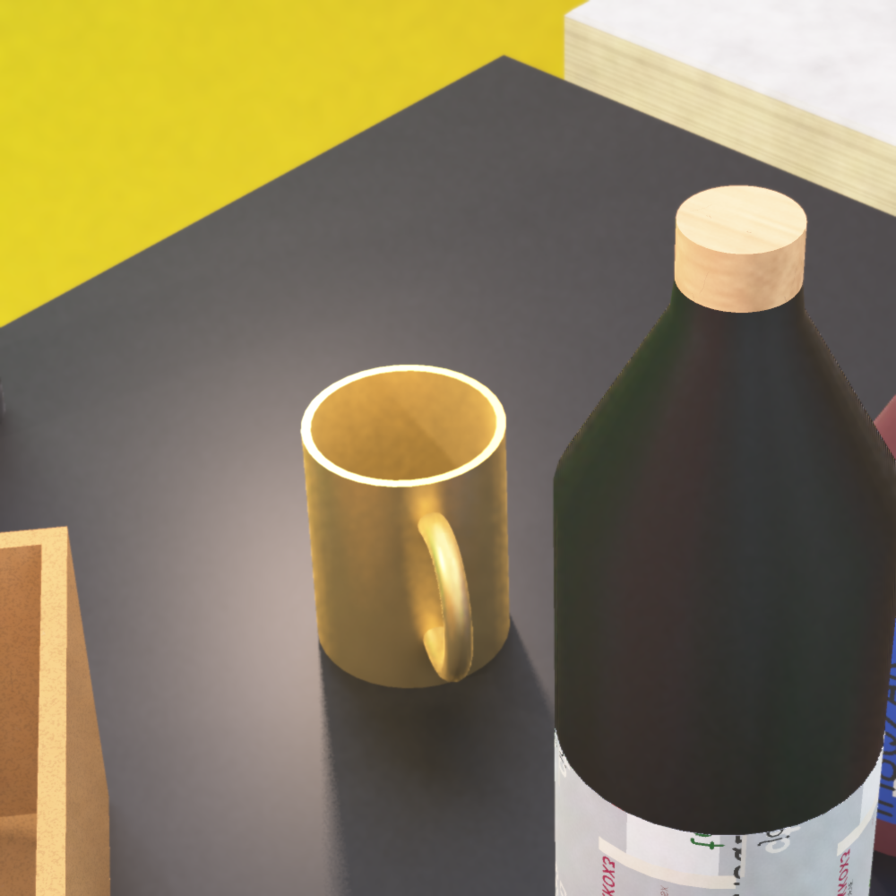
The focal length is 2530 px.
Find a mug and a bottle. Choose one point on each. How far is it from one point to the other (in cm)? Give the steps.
Mug: pixel (409, 527), depth ≈ 87.5 cm
Bottle: pixel (724, 590), depth ≈ 59.6 cm
Difference across the image ≈ 7.9 cm
Depth difference = 87.5 − 59.6 = 27.9 cm
Distance = √(difference across the image² + depth difference²) = √(7.9² + 27.9²) = 29.0 cm
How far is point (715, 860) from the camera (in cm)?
64.8
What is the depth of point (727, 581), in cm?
59.5
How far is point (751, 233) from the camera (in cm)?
57.9
